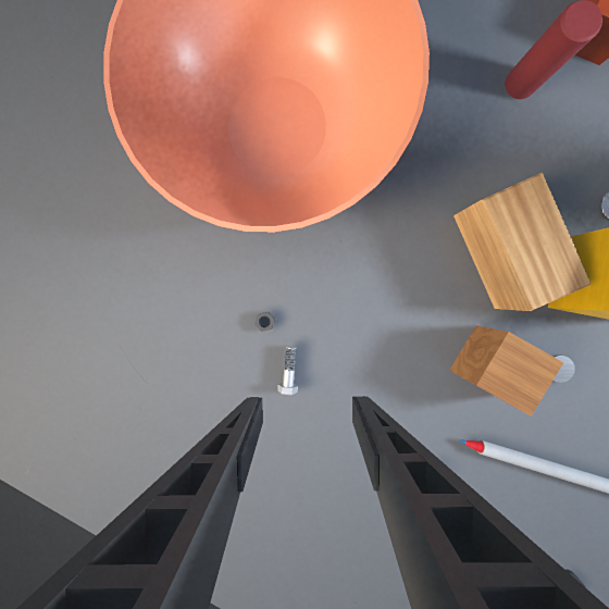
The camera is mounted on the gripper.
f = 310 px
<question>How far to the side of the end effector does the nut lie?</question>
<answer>3.4cm left</answer>
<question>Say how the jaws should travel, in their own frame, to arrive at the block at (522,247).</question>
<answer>12.8cm right / 6.6cm up / 7.6cm forward</answer>
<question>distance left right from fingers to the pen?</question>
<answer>16.3cm right</answer>
